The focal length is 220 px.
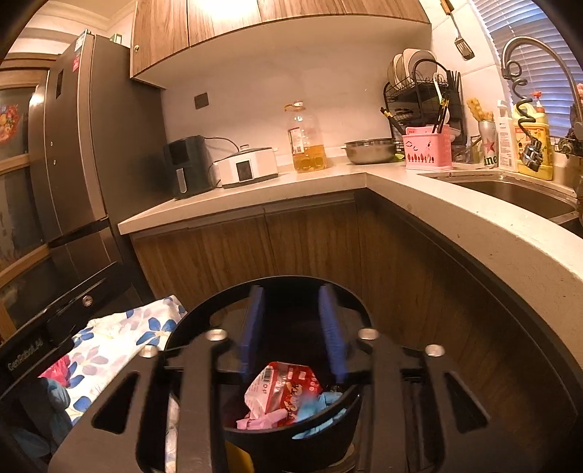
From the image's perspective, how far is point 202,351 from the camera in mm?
69

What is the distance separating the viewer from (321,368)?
0.331 metres

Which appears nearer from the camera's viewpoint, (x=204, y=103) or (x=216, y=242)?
(x=216, y=242)

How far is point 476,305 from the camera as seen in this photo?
207 millimetres

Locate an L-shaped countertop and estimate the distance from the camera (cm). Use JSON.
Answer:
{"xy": [254, 189], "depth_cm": 68.1}

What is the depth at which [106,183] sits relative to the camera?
679mm

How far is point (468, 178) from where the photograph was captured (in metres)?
0.476

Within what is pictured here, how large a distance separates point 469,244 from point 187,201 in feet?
2.953

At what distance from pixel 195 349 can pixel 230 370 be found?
1.6cm

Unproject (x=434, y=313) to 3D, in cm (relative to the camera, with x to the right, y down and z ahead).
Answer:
(26.2, 13.7, 33.1)

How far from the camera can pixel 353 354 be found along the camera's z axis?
0.073m

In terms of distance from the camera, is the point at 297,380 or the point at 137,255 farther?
the point at 137,255

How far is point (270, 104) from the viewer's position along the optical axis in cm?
107.0

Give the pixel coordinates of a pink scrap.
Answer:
(261, 422)

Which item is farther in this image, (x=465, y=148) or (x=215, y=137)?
(x=215, y=137)

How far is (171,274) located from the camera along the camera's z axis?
82.9cm

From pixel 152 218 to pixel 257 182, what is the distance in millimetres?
447

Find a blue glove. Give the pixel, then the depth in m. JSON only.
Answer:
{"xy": [313, 405], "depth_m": 0.287}

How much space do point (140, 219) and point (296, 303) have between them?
2.450 ft

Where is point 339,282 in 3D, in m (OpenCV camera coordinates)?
(0.180, 0.160, 0.798)

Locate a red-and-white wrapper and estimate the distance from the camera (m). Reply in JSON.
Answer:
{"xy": [282, 389], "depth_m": 0.317}
